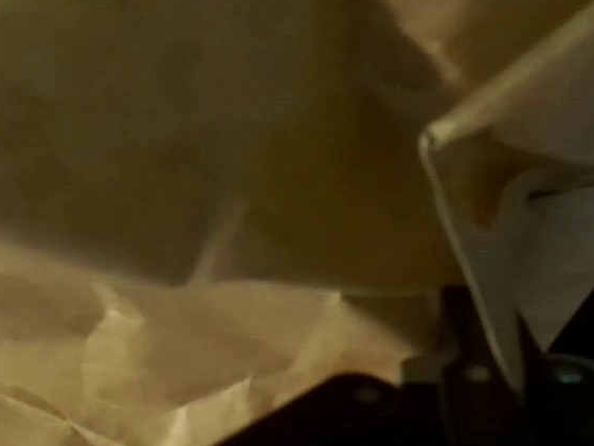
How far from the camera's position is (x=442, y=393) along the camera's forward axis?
12.2 centimetres

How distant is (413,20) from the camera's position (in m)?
0.145

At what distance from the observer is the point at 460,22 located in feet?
0.472

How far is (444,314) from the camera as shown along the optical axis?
0.514 ft

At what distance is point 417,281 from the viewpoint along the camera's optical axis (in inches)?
6.38

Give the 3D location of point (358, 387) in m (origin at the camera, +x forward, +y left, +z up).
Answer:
(0.119, -0.010, -0.025)

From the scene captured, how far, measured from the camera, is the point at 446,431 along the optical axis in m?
0.103

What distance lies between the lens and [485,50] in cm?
14.6

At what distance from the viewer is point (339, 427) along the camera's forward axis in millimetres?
110

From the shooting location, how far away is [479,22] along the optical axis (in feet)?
0.471

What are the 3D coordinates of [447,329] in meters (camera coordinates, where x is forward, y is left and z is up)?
(0.151, -0.030, -0.021)
